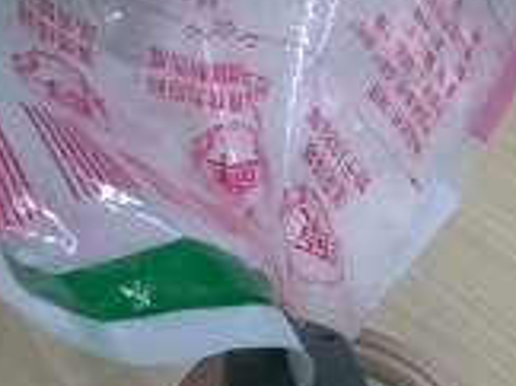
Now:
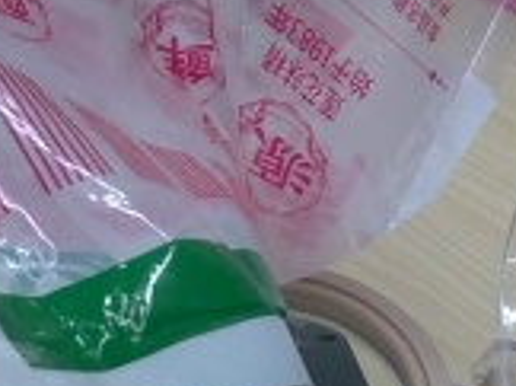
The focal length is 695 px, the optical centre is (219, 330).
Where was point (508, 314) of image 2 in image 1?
out of view
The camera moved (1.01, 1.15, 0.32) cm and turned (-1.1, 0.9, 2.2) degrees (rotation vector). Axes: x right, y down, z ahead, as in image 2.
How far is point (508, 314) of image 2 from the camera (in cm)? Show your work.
Match in image 1: out of view, so can't triangulate
Estimated depth ≈ 14.9 cm
